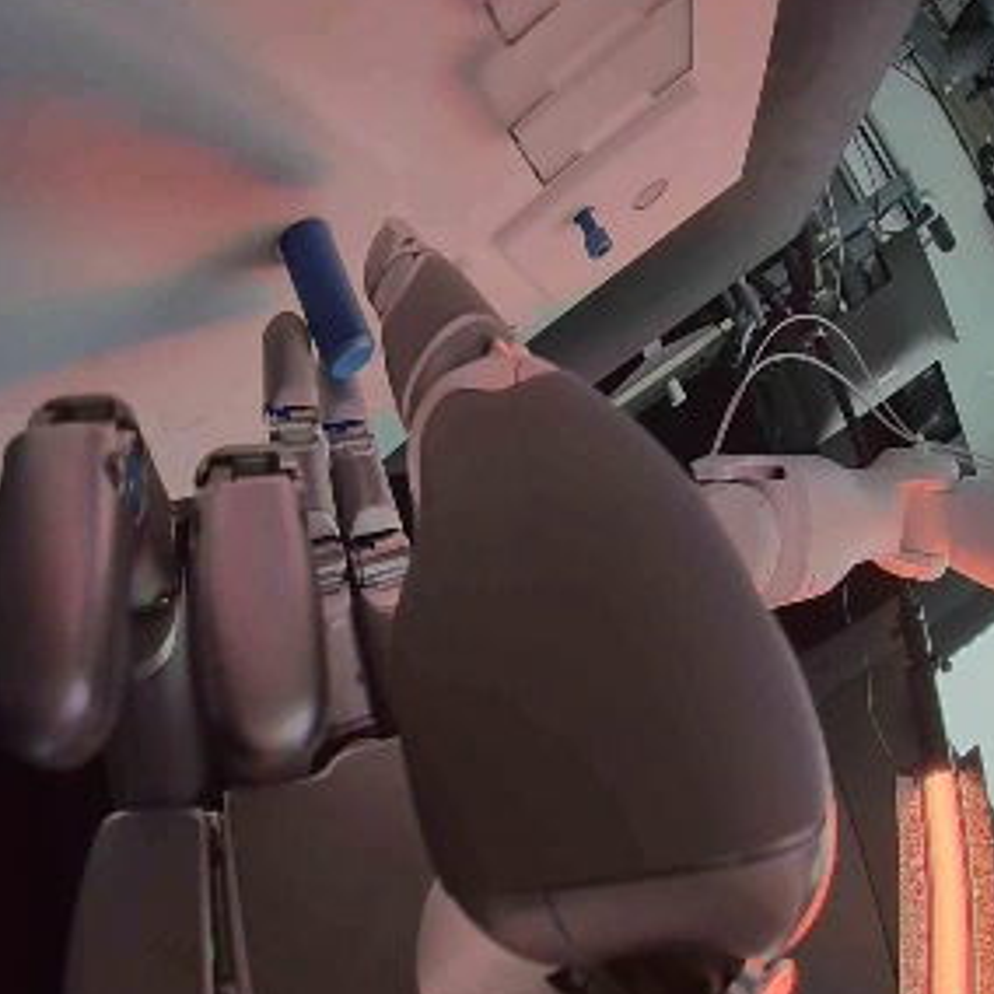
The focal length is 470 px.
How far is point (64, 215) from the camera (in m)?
0.085
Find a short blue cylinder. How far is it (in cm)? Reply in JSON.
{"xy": [334, 313], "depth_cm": 12.8}
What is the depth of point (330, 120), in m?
0.113
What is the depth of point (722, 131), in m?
0.207
